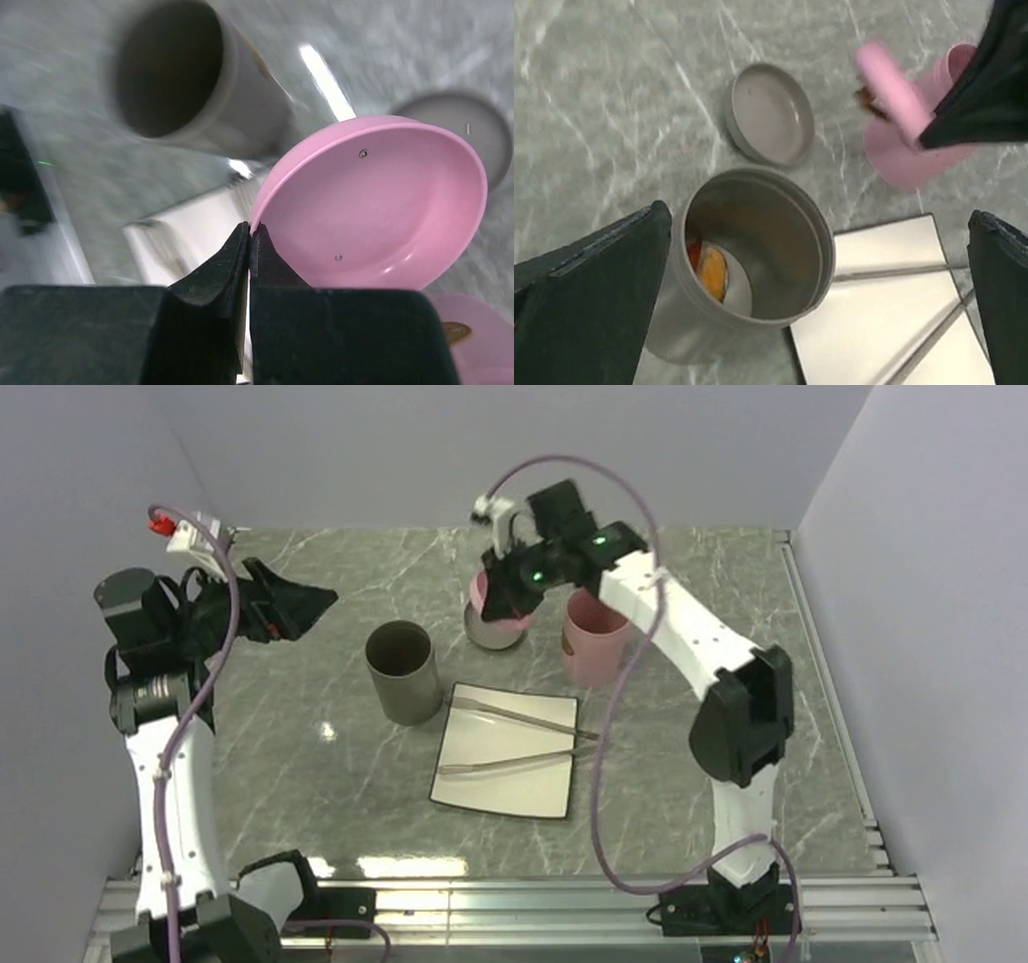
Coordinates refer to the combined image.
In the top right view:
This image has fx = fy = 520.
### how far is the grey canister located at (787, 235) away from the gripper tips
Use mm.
249

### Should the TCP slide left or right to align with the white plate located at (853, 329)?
right

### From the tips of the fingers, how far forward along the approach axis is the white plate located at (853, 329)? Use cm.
11.0

